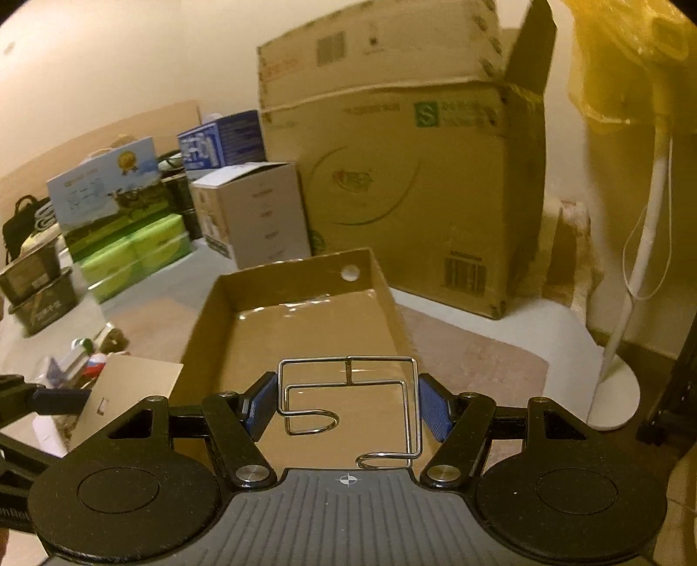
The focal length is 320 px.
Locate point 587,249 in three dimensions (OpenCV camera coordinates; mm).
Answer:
(430, -93, 464)

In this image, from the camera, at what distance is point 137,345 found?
0.41 m

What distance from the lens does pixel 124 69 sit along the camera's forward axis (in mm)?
1149

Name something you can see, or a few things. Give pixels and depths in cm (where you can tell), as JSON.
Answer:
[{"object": "white fan stand", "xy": [619, 382], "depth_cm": 68.9}, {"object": "bent chrome wire holder", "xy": [348, 401]}, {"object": "silver box", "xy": [130, 392]}]

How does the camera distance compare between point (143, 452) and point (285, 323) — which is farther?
point (285, 323)

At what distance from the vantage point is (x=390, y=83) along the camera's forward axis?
0.29 metres

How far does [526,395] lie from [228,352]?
13.18 inches

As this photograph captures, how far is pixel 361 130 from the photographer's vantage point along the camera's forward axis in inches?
13.94

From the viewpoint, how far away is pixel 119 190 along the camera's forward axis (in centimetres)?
55.3

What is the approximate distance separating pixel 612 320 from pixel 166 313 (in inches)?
45.67

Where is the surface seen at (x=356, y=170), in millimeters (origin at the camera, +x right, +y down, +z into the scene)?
(10, -167, 391)

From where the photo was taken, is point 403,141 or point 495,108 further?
point 403,141

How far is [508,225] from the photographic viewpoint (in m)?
0.30

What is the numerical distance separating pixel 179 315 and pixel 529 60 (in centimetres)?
59.2

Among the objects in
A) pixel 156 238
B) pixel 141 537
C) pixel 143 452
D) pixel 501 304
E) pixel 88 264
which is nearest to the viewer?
pixel 141 537

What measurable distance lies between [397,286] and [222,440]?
39.6 centimetres

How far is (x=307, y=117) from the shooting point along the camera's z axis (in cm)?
39.6

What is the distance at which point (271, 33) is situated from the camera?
40.65 inches
